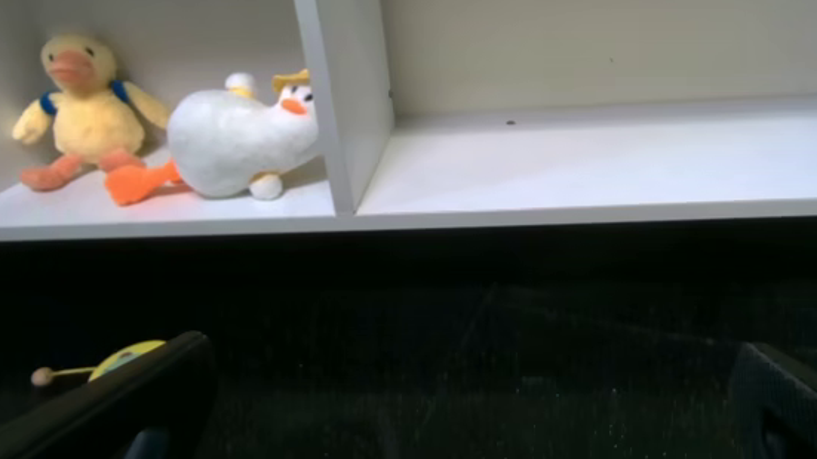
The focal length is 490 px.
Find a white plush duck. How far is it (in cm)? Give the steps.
Position in the image: (242, 141)
Edge pixels: (208, 91), (214, 196)
Span in the image = √((214 − 208)² + (196 − 91)²) = 105 px
Physical span ≈ 7.5 cm
Distance = focal length × physical span ÷ span in the image = 490 × 7.5 ÷ 105 = 35.0 cm
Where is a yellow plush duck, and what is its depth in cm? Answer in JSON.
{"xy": [76, 113], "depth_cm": 40.4}
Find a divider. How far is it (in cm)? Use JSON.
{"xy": [338, 67], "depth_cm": 29.5}
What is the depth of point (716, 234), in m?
0.407
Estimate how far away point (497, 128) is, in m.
0.445
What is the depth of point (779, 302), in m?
0.341
